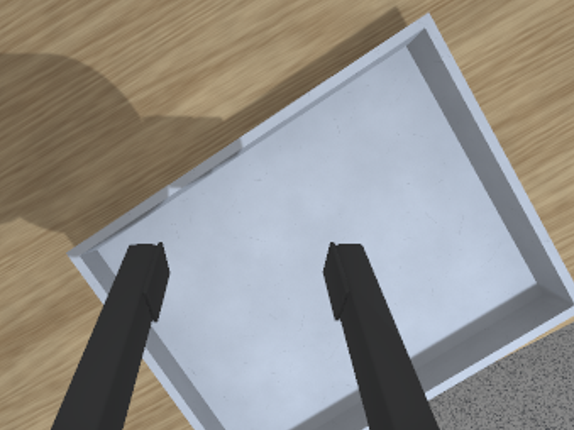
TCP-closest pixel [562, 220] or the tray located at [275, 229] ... tray
